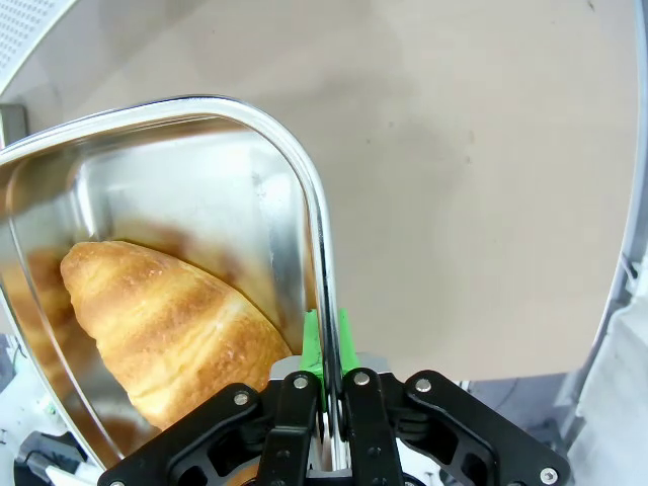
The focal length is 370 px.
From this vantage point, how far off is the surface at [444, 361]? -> 40.4 centimeters
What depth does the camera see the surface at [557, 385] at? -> 139.4 centimeters
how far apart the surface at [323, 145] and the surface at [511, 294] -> 25.8 centimeters
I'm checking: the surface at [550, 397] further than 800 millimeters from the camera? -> yes
